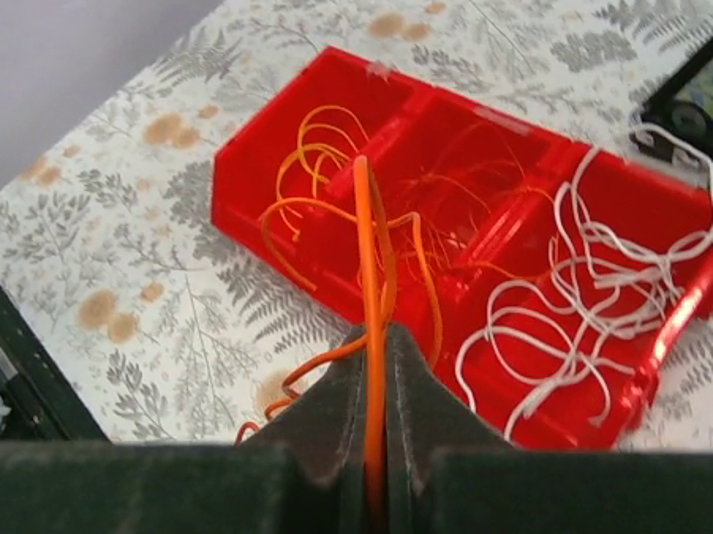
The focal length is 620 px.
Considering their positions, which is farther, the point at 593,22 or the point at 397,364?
the point at 593,22

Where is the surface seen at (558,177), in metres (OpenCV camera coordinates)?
(0.130, -0.057, 0.390)

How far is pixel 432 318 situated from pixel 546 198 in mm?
107

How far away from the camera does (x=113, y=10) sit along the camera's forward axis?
0.75 meters

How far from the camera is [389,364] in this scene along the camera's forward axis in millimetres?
114

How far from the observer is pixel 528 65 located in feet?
1.83

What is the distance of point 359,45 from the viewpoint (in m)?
0.65

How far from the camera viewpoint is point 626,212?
0.40 metres

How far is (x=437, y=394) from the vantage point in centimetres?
9.8

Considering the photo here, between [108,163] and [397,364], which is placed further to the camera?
[108,163]

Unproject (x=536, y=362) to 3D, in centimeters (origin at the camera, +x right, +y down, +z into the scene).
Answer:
(11.3, 6.0, 38.6)

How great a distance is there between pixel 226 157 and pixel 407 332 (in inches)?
15.76

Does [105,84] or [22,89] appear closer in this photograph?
[22,89]

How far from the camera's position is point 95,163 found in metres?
0.69

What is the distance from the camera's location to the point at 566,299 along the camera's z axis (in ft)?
1.36

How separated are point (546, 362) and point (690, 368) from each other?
90 mm

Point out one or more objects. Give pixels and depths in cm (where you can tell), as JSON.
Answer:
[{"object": "thin orange cable", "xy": [373, 236]}, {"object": "red tray", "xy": [261, 149], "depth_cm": 52.3}]

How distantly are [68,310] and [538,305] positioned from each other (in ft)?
1.38
